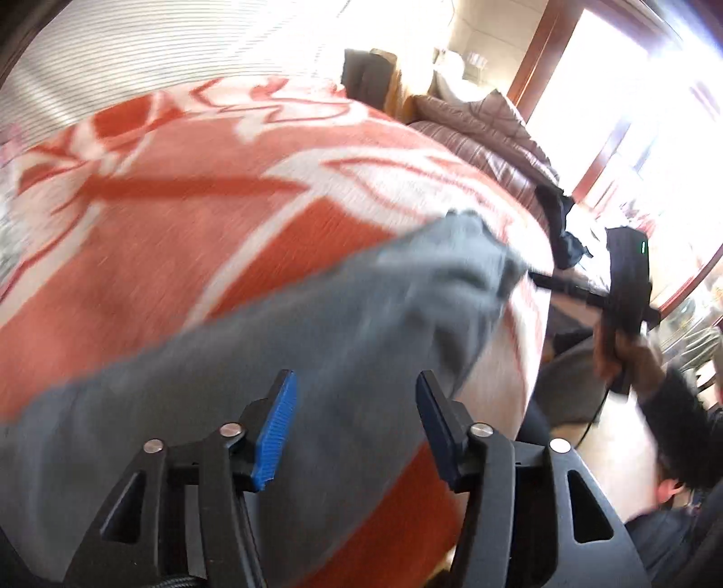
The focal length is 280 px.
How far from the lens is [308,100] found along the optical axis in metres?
0.49

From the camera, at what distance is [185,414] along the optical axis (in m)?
0.13

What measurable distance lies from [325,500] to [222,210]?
10.36 inches

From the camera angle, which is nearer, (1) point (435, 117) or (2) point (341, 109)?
(2) point (341, 109)

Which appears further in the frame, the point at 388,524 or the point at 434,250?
the point at 434,250

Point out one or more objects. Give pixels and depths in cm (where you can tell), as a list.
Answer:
- grey fleece pants [253,376]: 15.1 cm
- brown quilted cushion [488,122]: 92.1 cm
- striped white sheet [158,54]

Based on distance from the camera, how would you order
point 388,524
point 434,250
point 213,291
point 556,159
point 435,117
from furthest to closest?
point 556,159, point 435,117, point 434,250, point 213,291, point 388,524

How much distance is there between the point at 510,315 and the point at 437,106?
1.06 meters

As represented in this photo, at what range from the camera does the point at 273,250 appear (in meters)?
0.24

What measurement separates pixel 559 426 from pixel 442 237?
44.7 centimetres

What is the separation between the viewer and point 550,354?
20.04 inches

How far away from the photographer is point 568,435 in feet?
1.23

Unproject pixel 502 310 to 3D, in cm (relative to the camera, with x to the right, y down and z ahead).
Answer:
(15.9, 0.5, 27.2)

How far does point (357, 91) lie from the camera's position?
0.92 metres

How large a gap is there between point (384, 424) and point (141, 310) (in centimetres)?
20.3

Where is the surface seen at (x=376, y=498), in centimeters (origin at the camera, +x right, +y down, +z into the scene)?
(1.3, 12.3, 14.7)

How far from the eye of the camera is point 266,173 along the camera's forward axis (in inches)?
11.41

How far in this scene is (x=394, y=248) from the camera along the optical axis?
238 mm
